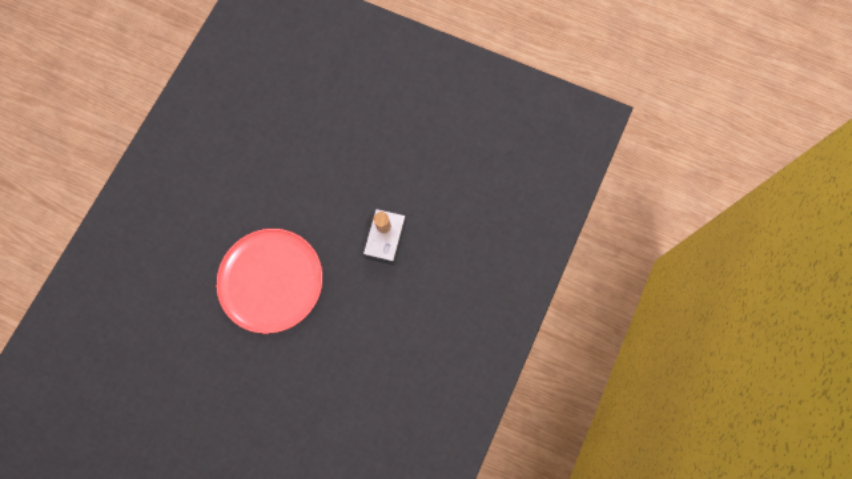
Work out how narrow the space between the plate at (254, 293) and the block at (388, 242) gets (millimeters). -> 67
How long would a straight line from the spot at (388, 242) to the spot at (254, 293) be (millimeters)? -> 213
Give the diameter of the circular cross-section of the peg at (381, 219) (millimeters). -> 22
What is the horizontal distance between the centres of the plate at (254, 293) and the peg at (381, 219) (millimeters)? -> 186
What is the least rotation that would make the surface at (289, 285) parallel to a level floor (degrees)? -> 0
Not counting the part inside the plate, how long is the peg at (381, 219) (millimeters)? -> 37
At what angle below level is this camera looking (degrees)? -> 75
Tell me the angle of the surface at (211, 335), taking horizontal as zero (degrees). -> 0
